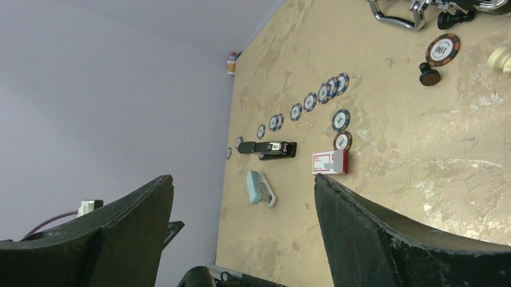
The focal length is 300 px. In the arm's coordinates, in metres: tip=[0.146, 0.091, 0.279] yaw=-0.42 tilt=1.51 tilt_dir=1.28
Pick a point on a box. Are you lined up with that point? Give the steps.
Box: pixel (329, 161)
Spot straight below the gripper: right of the image
Gap right in the image ≈ -0.180 m
Gap up in the image ≈ 0.190 m
Image right, in the arm's axes = (cos(yaw), sin(yaw)) = (cos(-0.42), sin(-0.42)) = (0.913, -0.408)
Image up, in the arm's axes = (-sin(yaw), cos(yaw)) = (0.408, 0.913)
Move = gap right × image right + gap up × image up = -0.180 × (0.913, -0.408) + 0.190 × (0.408, 0.913) = (-0.087, 0.247) m
New position = tip + move = (0.146, 0.091) + (-0.087, 0.247) = (0.059, 0.338) m
Length of the move = √((-0.087)² + 0.247²) = 0.262 m
Lined up (within 0.02 m)? 0.262 ≥ 0.02, so no
